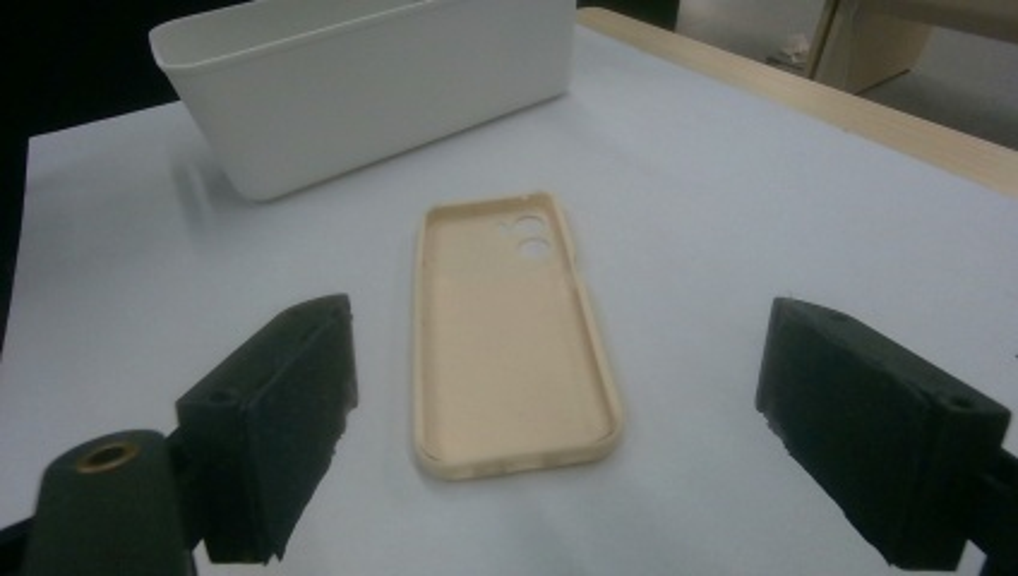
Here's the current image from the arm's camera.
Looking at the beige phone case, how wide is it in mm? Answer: Something like 84 mm.
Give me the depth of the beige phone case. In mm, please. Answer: 216 mm.
